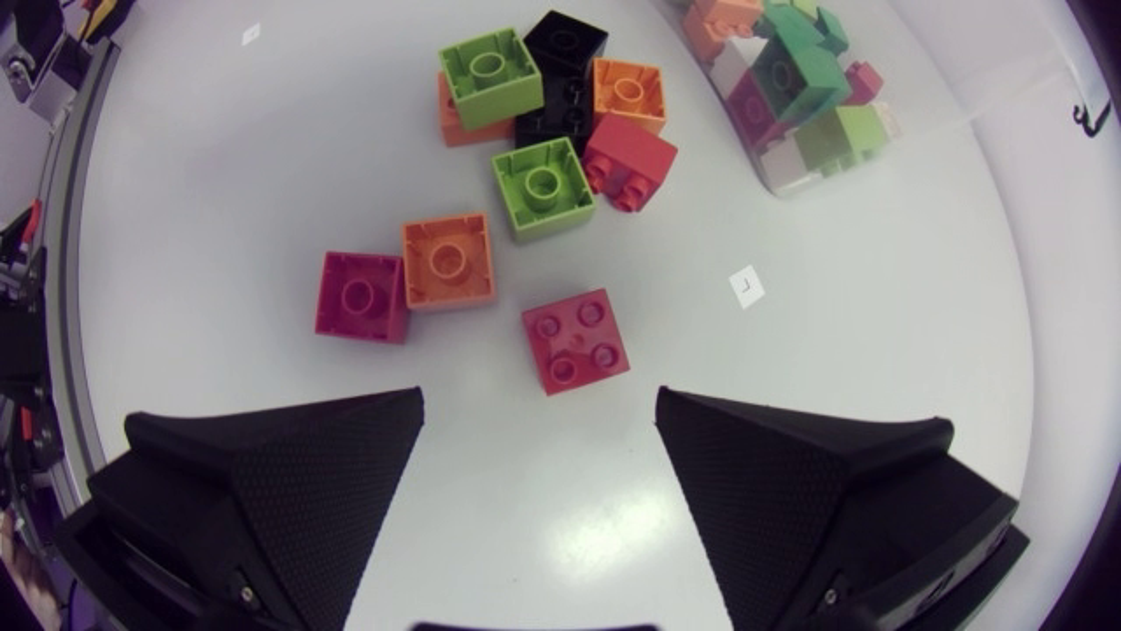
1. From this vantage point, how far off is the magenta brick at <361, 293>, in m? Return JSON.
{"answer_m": 0.14}
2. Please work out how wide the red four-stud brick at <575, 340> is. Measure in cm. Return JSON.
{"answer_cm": 3}
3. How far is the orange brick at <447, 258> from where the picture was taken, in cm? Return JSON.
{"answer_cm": 15}
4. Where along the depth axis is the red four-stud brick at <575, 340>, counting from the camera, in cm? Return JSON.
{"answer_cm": 14}
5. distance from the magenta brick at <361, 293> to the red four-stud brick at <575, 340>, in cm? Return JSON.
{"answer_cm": 8}
